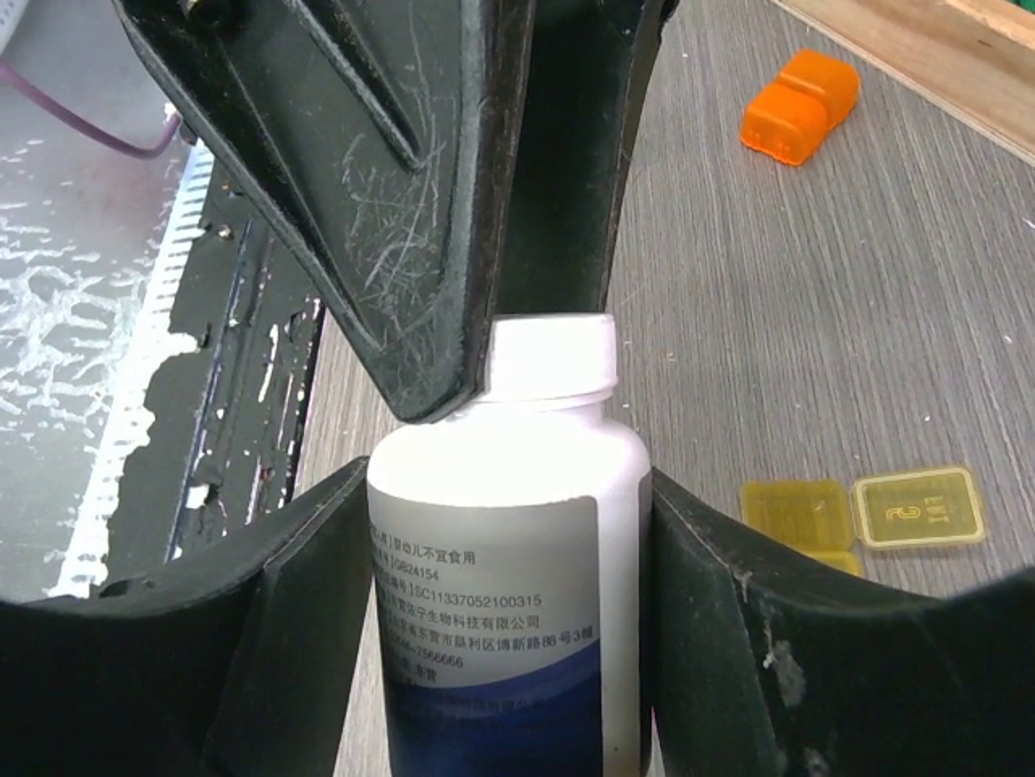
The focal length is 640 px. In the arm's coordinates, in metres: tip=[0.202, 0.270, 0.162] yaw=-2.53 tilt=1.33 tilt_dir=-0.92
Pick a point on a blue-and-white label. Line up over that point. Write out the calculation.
Blue-and-white label: at (487, 590)
Spot straight below the gripper: (499, 471)
Gap right in the picture ≈ 0.006 m
Gap up in the picture ≈ -0.033 m
Picture right, in the arm's axes = (cos(yaw), sin(yaw)) = (cos(-2.53), sin(-2.53)) = (-0.819, -0.574)
Picture up, in the arm's axes = (-sin(yaw), cos(yaw)) = (0.574, -0.819)
Move = gap right × picture right + gap up × picture up = 0.006 × (-0.819, -0.574) + (-0.033) × (0.574, -0.819) = (-0.024, 0.024) m
Goal = tip + move = (0.202, 0.270) + (-0.024, 0.024) = (0.178, 0.294) m
Length of the move = √((-0.024)² + 0.024²) = 0.034 m
Lined up before moving (within 0.02 m)? 0.034 ≥ 0.02, so no
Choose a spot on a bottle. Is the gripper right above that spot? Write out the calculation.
Bottle: at (511, 502)
Spot straight below the gripper: (499, 471)
Gap right in the picture ≈ 0.011 m
Gap up in the picture ≈ -0.022 m
Picture right, in the arm's axes = (cos(yaw), sin(yaw)) = (cos(-2.53), sin(-2.53)) = (-0.819, -0.574)
Picture up, in the arm's axes = (-sin(yaw), cos(yaw)) = (0.574, -0.819)
Move = gap right × picture right + gap up × picture up = 0.011 × (-0.819, -0.574) + (-0.022) × (0.574, -0.819) = (-0.022, 0.012) m
Goal = tip + move = (0.202, 0.270) + (-0.022, 0.012) = (0.180, 0.282) m
Length of the move = √((-0.022)² + 0.012²) = 0.025 m
Lined up (within 0.02 m)? 0.025 ≥ 0.02, so no
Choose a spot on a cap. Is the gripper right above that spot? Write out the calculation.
Cap: at (558, 355)
Spot straight below the gripper: (499, 471)
Gap right in the picture ≈ 0.019 m
Gap up in the picture ≈ 0.000 m
Picture right, in the arm's axes = (cos(yaw), sin(yaw)) = (cos(-2.53), sin(-2.53)) = (-0.819, -0.574)
Picture up, in the arm's axes = (-sin(yaw), cos(yaw)) = (0.574, -0.819)
Move = gap right × picture right + gap up × picture up = 0.019 × (-0.819, -0.574) + 0.000 × (0.574, -0.819) = (-0.016, -0.011) m
Goal = tip + move = (0.202, 0.270) + (-0.016, -0.011) = (0.186, 0.259) m
Length of the move = √((-0.016)² + (-0.011)²) = 0.019 m
Lined up (within 0.02 m)? 0.019 < 0.02, so yes
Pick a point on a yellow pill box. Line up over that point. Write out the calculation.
Yellow pill box: at (922, 509)
Spot straight below the gripper: (499, 471)
Gap right in the picture ≈ 0.141 m
Gap up in the picture ≈ 0.016 m (measured parallel to the ground, though from here the point appears below the landing spot)
Picture right, in the arm's axes = (cos(yaw), sin(yaw)) = (cos(-2.53), sin(-2.53)) = (-0.819, -0.574)
Picture up, in the arm's axes = (-sin(yaw), cos(yaw)) = (0.574, -0.819)
Move = gap right × picture right + gap up × picture up = 0.141 × (-0.819, -0.574) + 0.016 × (0.574, -0.819) = (-0.106, -0.094) m
Goal = tip + move = (0.202, 0.270) + (-0.106, -0.094) = (0.096, 0.176) m
Length of the move = √((-0.106)² + (-0.094)²) = 0.142 m
Lined up before moving (within 0.02 m)? 0.142 ≥ 0.02, so no
